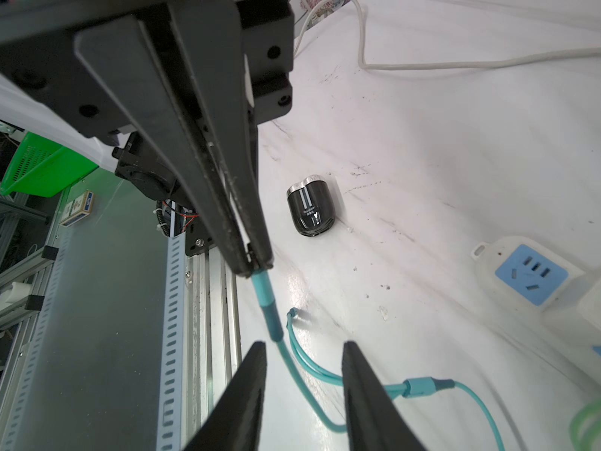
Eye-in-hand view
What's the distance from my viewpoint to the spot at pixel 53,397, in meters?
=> Somewhere near 0.441 meters.
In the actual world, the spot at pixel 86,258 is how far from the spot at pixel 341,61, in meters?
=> My estimate is 0.641 meters.
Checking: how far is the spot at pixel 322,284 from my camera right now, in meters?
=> Estimated at 0.299 meters.
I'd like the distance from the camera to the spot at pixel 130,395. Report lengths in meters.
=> Looks like 0.370 meters.
